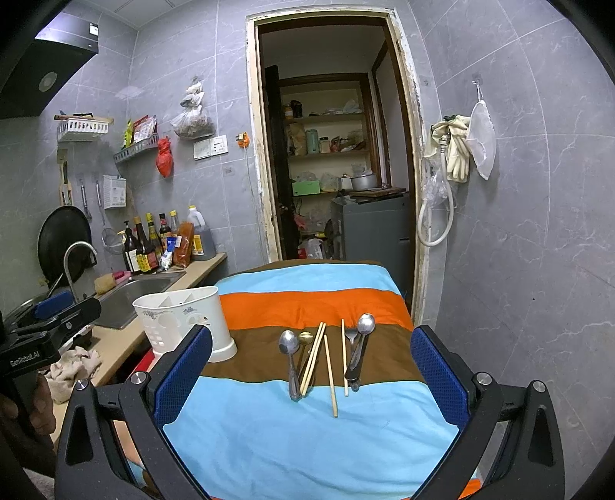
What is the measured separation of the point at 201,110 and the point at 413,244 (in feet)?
3.993

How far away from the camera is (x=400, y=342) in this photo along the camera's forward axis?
39.9 cm

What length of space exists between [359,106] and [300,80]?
2.092 feet

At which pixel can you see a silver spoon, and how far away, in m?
(289,346), 0.398 m

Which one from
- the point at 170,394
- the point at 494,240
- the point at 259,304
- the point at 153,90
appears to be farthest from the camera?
the point at 153,90

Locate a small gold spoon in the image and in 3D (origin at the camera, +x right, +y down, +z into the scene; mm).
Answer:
(306, 338), at (-6, 148, 424)

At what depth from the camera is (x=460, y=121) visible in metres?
0.606

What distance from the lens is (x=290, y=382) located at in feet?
1.024

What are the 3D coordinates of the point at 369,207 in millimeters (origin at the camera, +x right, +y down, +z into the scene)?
(360, -307, 1359)

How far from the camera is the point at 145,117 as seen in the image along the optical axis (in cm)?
84.1

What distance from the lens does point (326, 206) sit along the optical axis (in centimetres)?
226.3

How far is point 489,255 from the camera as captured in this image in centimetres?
66.8

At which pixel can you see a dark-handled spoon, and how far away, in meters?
[364,327], 0.426 meters

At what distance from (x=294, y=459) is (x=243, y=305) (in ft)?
1.376

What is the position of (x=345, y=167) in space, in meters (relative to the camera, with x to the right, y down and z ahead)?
(0.361, -0.912, 2.227)

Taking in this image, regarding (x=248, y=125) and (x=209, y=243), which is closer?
(x=248, y=125)

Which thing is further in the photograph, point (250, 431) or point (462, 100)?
point (462, 100)

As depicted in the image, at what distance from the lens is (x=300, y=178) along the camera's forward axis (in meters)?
2.220

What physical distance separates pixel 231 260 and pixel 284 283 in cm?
53.9

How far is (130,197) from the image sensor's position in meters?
0.961
